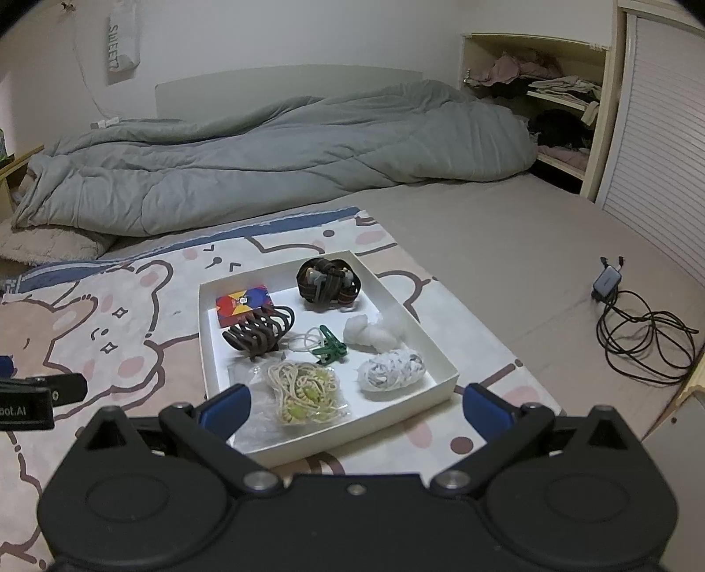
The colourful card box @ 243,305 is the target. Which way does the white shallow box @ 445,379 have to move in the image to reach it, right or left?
left
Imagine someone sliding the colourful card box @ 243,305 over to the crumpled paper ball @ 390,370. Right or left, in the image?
right
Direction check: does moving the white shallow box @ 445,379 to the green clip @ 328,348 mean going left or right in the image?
left
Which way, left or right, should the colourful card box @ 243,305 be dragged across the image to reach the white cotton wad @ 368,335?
right
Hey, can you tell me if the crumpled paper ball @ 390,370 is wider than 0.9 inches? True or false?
true
